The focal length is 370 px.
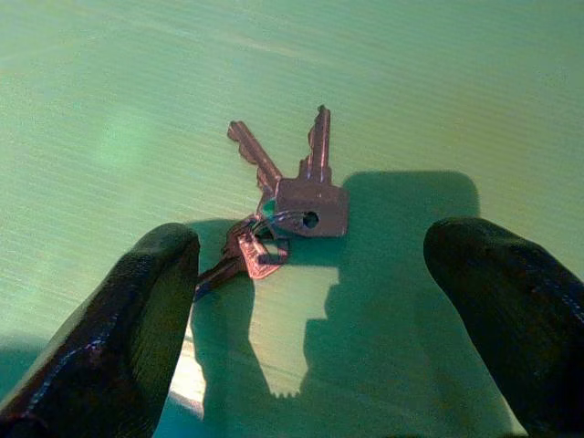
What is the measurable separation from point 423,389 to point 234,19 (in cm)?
14.9

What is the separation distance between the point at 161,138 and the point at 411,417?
0.120 meters

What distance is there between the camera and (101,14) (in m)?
0.148

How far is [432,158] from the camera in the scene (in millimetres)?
133

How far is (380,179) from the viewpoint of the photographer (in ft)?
0.422

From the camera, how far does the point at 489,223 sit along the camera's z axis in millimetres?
93

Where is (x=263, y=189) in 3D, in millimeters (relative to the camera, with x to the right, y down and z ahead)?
(-10, -9, 122)

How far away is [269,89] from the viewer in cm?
13.9

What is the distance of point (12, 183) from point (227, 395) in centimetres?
10.0

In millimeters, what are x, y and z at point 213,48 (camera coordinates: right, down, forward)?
(-31, -66, 144)

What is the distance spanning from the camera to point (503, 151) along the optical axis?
0.440 feet

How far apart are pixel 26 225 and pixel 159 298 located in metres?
0.079

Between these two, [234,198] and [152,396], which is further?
[234,198]

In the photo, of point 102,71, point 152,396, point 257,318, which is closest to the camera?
point 152,396

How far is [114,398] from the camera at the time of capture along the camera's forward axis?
6.0cm

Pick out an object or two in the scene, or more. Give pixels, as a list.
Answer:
- ring [281, 216]

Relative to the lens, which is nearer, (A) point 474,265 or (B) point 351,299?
(A) point 474,265

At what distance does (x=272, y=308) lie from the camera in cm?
11.2
